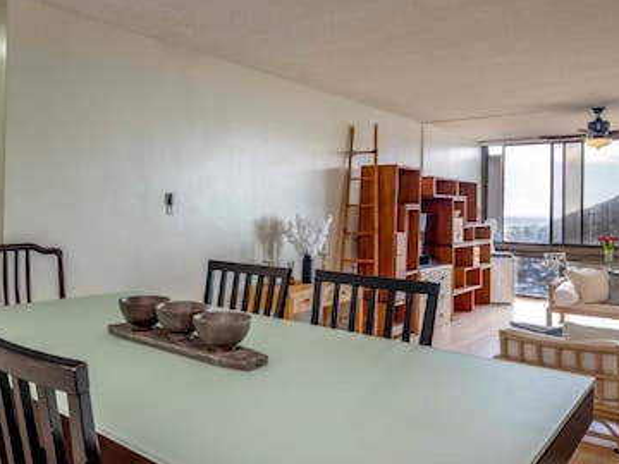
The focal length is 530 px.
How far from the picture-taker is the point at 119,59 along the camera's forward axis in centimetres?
335

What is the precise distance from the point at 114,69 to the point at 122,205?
889 mm

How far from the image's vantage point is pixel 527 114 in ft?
20.7

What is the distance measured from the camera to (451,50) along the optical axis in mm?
3871

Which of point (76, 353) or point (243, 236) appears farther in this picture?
point (243, 236)

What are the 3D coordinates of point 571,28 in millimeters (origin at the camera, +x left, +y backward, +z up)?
(-1626, -3402, 1280)

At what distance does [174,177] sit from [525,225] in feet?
22.2

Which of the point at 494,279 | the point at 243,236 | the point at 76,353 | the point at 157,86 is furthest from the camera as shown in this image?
the point at 494,279

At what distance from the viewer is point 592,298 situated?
6.05m

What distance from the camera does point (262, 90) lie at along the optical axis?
4492mm

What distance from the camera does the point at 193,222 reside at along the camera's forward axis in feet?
12.8

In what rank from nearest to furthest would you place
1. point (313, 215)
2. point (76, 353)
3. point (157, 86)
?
point (76, 353)
point (157, 86)
point (313, 215)

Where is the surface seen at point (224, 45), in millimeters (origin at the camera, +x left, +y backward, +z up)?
(621, -3721, 1347)

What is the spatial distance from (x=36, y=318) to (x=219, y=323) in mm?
820

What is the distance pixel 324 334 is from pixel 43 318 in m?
0.98

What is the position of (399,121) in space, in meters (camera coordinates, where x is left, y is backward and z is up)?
(-1.09, -6.54, 1.37)

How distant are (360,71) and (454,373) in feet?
11.6

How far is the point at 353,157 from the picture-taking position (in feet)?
18.8

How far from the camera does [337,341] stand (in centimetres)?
163

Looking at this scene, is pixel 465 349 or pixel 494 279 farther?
pixel 494 279

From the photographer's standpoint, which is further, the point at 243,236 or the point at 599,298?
the point at 599,298

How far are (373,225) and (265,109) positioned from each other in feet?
5.62

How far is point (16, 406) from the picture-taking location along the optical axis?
79 cm
